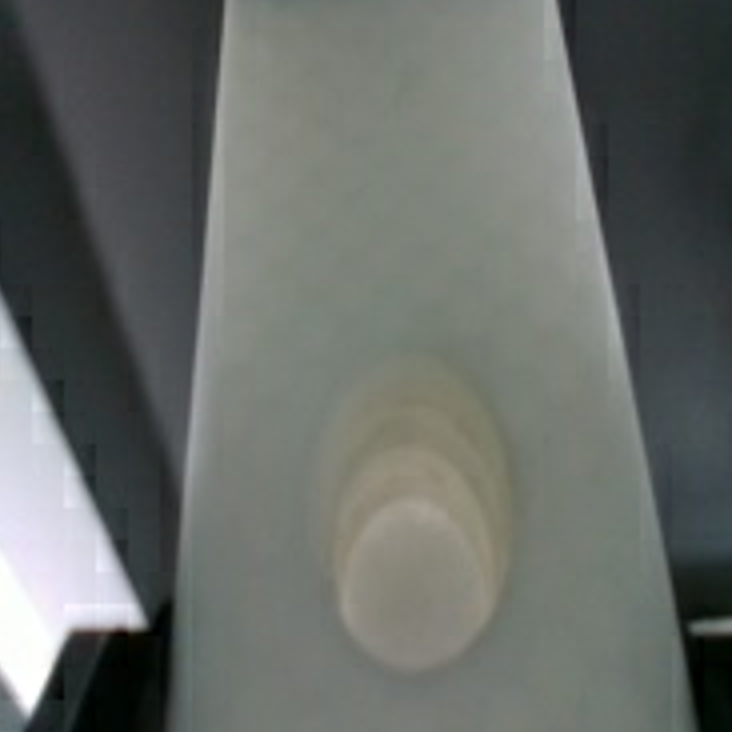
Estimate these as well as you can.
depth of the spot at pixel 714,42
(A) 0.129 meters (B) 0.021 meters (C) 0.070 meters (D) 0.038 meters
=> (A)
Could you estimate how far the spot at pixel 710,82 is from the camera?
(A) 0.132 meters (B) 0.272 meters
=> (A)
Tell me the distance from the camera to the spot at pixel 678,206.
(A) 0.317 meters (B) 0.146 meters
=> (B)
Please determine how far apart the spot at pixel 714,42 and the spot at pixel 678,206 are.
(A) 0.012 meters (B) 0.024 meters
=> (B)
Estimate depth: the spot at pixel 654,178.
(A) 0.143 meters (B) 0.085 meters
=> (A)
What depth does the camera see the spot at pixel 202,258 at?
(A) 0.254 meters (B) 0.105 meters (C) 0.395 meters (D) 0.163 meters
=> (D)
Distance from camera to the spot at pixel 626,82: does it exceed 0.08 meters?
(A) Yes (B) No
=> (A)
Tell me the distance from the viewpoint to the spot at pixel 682,98.
(A) 0.134 meters (B) 0.206 meters
=> (A)
